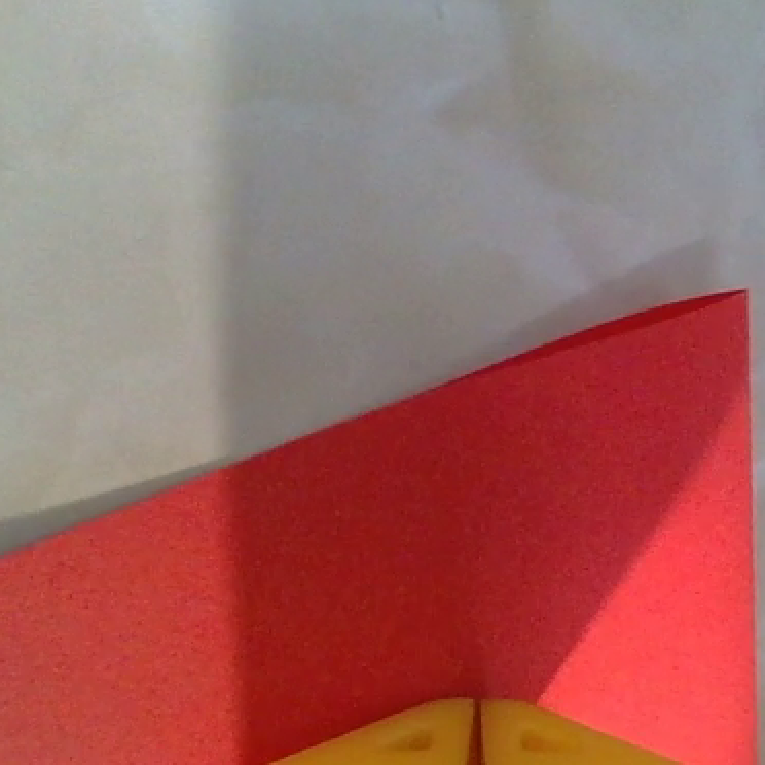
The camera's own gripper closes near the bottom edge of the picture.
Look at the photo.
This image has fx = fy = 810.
How much should the end effector move right or left, up or down, and forward or back to get to the paper near 502,498? (Unit: inches) Roughly is fine.
right 0 in, up 1 in, forward 0 in
